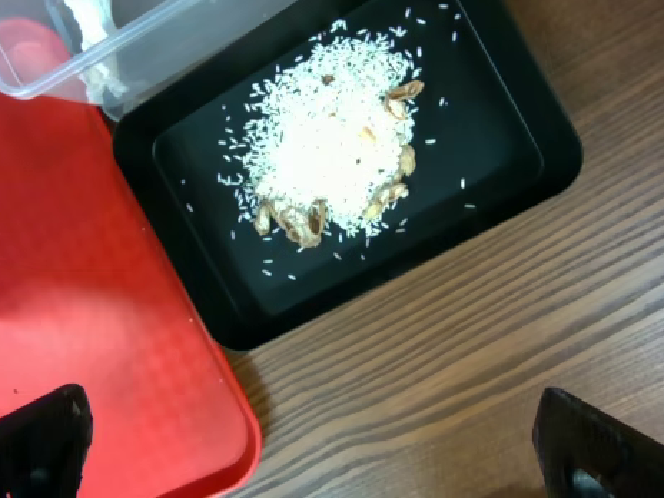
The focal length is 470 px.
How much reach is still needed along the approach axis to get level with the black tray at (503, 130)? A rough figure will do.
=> Roughly 25 cm ahead of the tips.
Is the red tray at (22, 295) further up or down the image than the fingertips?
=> In the image, the red tray at (22, 295) appears further up.
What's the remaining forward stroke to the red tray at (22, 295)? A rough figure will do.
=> About 26 cm, forward only.
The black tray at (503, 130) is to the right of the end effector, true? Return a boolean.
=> True
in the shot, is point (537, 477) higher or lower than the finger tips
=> Point (537, 477) is lower in the shot.
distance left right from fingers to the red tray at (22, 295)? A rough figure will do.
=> Roughly 25 cm to the left.
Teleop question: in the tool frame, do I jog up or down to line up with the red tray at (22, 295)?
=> Go down.
